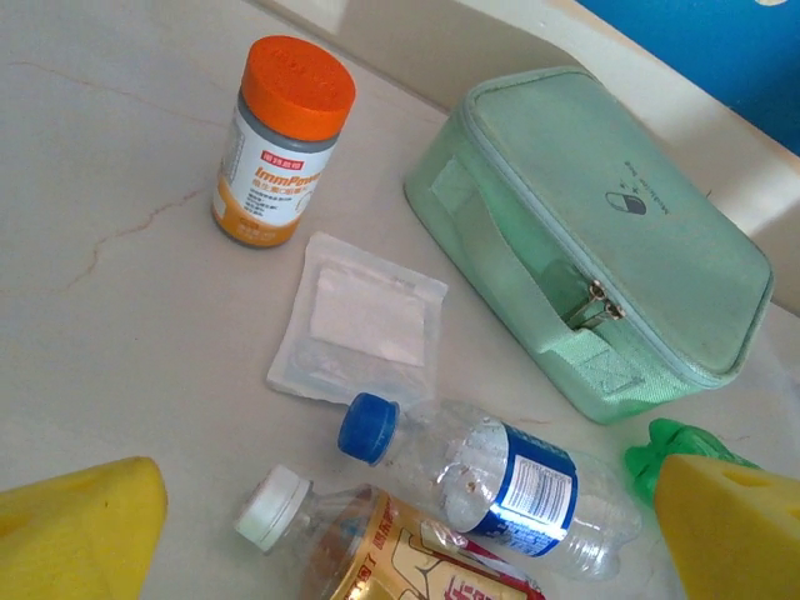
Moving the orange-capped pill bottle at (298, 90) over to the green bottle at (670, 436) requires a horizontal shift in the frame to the right.
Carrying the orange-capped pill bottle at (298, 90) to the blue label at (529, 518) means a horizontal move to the right in the frame.
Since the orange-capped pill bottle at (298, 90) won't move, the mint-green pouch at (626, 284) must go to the left in the image to meet it.
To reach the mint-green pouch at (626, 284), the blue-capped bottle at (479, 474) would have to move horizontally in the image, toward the right.
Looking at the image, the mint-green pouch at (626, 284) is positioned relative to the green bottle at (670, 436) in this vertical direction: up.
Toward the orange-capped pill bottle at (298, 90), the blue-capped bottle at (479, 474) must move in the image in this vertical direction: up.
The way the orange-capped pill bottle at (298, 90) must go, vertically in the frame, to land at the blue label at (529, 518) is down.
